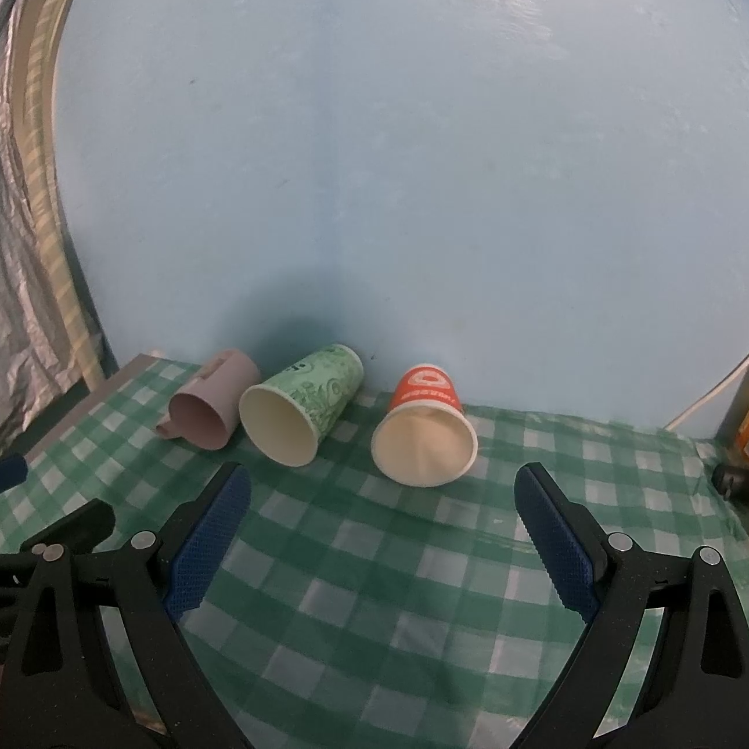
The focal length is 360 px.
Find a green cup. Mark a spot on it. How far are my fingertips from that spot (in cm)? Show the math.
Where the fingertips would meet: at (388, 471), depth ≈ 12.9 cm
Green cup: at (274, 417), depth ≈ 33.4 cm
Ahead = object depth − fingertip depth = 33.4 − 12.9 = 20.5 cm
Right of the fingertips ≈ -10.8 cm
Down from the fingertips ≈ 0.7 cm
Distance = √(ahead² + right² + down²) = √(20.5² + (-10.8)² + 0.7²) = 23.2 cm
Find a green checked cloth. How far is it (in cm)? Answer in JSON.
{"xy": [367, 611], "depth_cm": 21.2}
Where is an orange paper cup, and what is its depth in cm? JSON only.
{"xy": [425, 443], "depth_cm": 33.5}
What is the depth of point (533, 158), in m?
0.25
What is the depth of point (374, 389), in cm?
43.0
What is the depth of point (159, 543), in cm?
6.6
